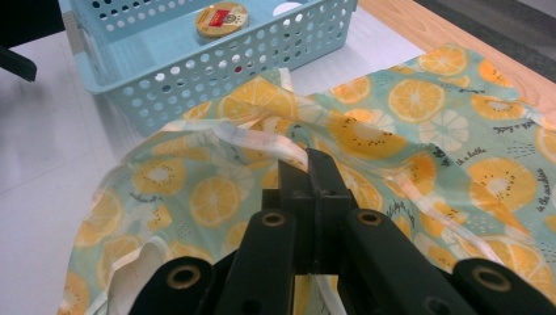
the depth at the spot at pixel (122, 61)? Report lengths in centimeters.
37.4
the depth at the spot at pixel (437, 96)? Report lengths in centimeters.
28.8
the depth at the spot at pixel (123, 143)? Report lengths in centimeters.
30.8
